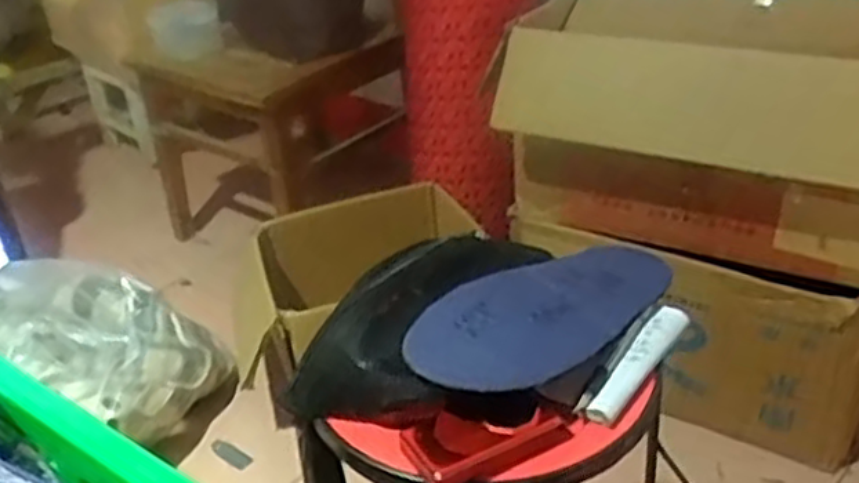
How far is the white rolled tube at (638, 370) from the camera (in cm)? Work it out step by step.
Endpoints: (677, 308), (589, 420)
Real size ≈ 11.1 cm
Size in pixels = sqrt((677 - 589)^2 + (420 - 308)^2) = 142 px
Focal length ≈ 870 px
Distance = focal length * real size / size in pixels = 870 * 11.1 / 142 = 68.0 cm
